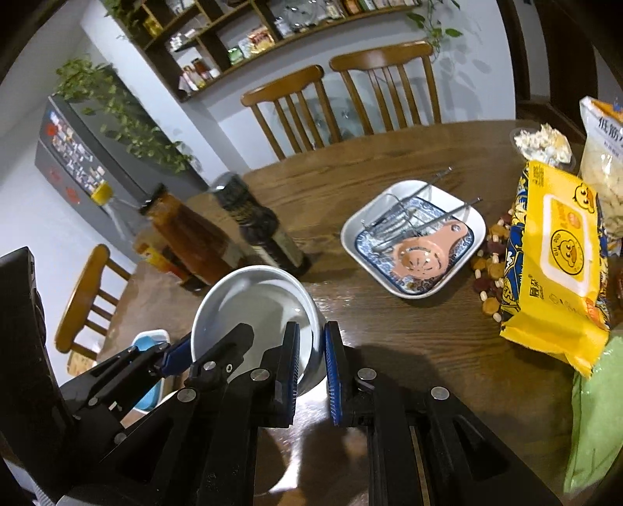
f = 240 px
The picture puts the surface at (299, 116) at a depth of 997 millimeters.
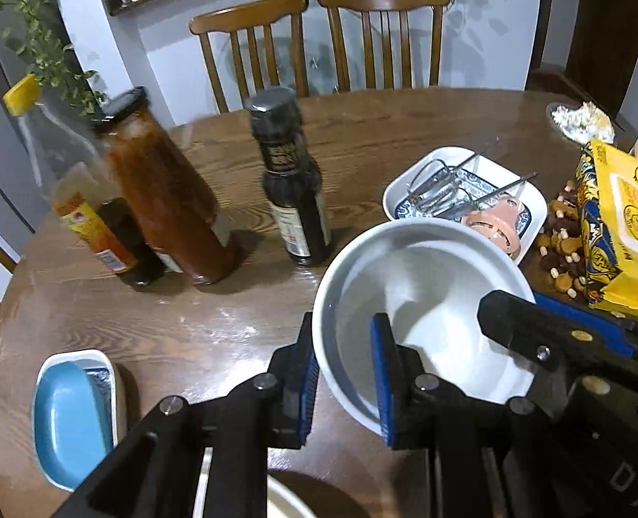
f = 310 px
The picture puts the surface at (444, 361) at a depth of 122 millimeters.
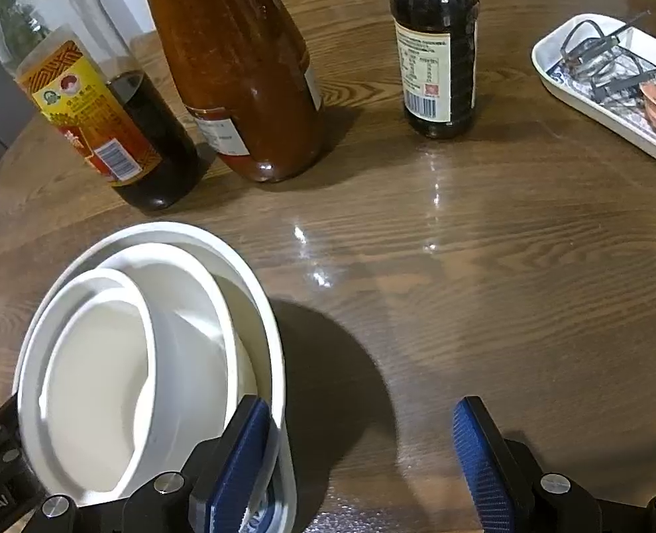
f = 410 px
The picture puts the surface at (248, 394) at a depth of 109 millimeters.
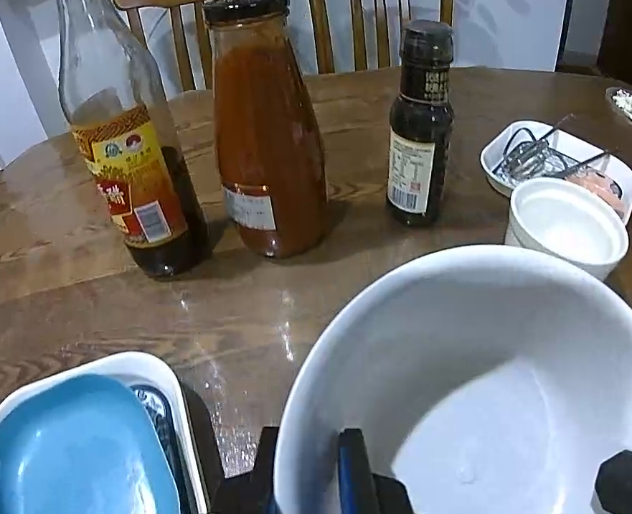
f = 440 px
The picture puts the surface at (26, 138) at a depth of 1149 millimeters.
